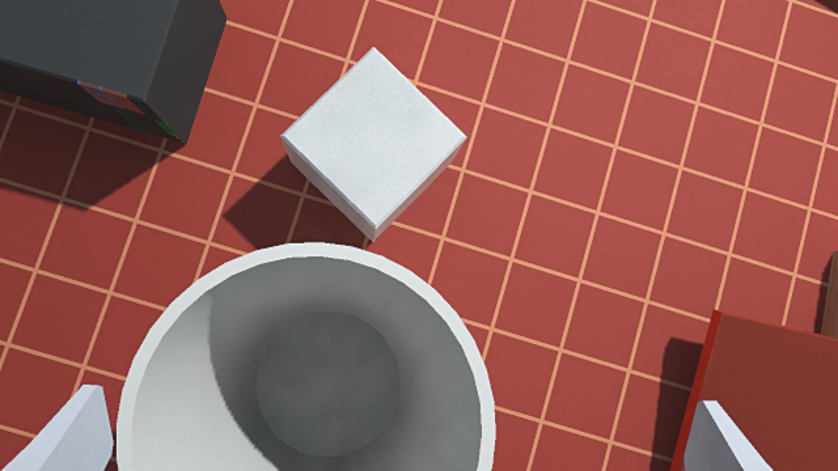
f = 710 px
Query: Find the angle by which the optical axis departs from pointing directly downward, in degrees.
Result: 8 deg.
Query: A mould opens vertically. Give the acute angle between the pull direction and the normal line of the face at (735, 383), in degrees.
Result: 11 deg.
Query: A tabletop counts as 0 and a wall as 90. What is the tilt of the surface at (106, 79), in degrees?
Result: 0 deg.
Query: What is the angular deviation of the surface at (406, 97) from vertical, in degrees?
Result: 90 deg.
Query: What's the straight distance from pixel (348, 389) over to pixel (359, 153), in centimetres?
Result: 8.3 centimeters.
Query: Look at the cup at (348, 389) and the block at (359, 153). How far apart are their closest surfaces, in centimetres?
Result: 1.9 centimeters.
